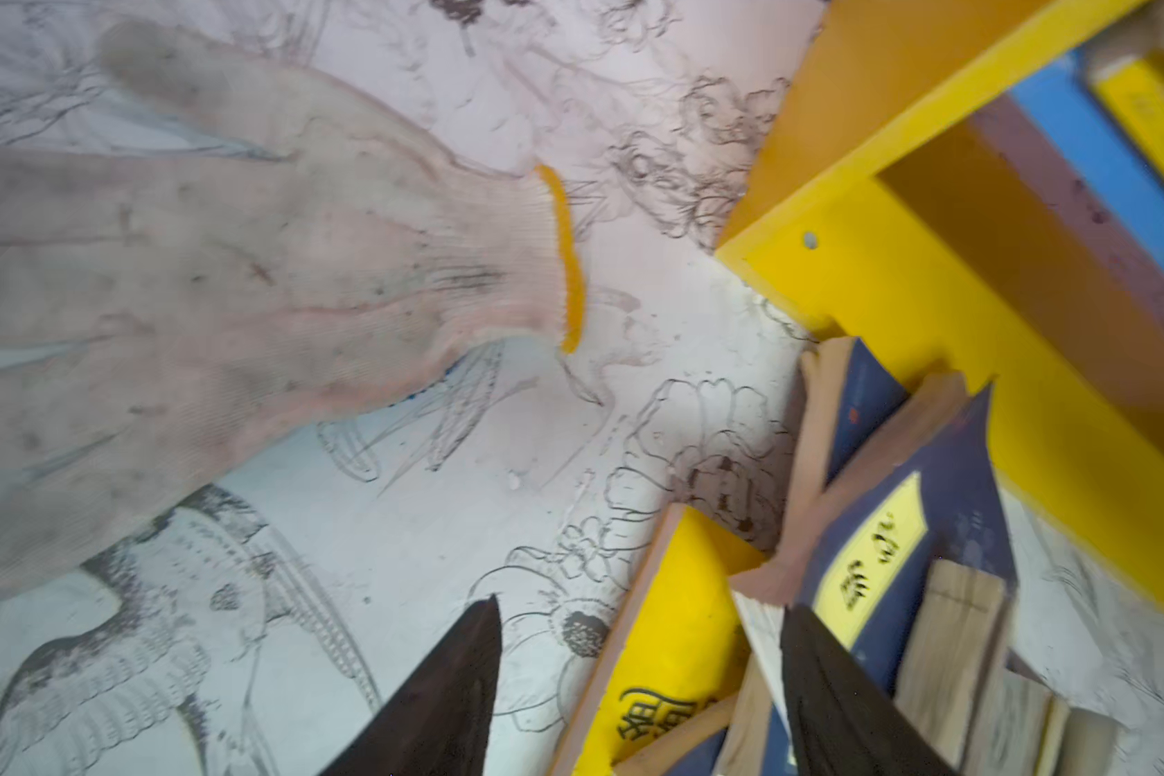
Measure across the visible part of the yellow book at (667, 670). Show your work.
Actual span ≈ 5.6 cm
Opposite edges: (605, 642), (725, 696)
Apparent span = √((725 − 605)² + (696 − 642)²) = 132 px
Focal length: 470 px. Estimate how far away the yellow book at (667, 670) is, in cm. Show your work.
Depth = focal length × actual span ÷ apparent span = 470 × 5.6 ÷ 132 = 19.9 cm
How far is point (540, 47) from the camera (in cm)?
22.6
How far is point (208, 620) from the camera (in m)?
0.147
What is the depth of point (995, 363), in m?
0.303
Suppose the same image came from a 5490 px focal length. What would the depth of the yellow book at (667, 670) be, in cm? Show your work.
Depth = focal length × actual span ÷ apparent span = 5490 × 5.6 ÷ 132 = 232.9 cm
